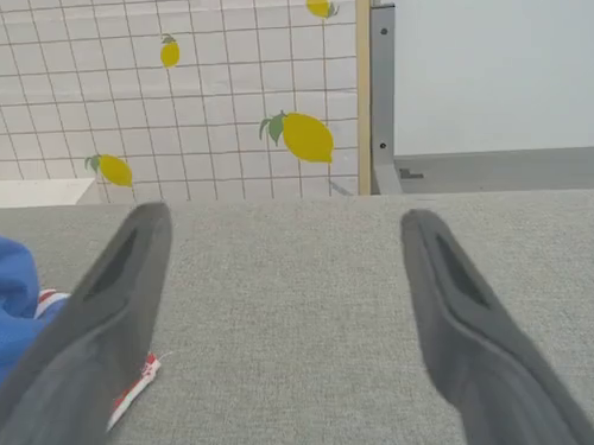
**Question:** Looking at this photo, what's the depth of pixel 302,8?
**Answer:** I'd say 82.8 cm.

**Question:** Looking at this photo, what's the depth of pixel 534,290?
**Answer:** I'd say 33.7 cm.

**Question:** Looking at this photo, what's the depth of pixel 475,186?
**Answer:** I'd say 116.1 cm.

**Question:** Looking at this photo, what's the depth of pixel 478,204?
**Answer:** I'd say 43.3 cm.

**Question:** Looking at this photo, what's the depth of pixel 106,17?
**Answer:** I'd say 84.7 cm.

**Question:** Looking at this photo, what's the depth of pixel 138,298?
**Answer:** I'd say 9.0 cm.

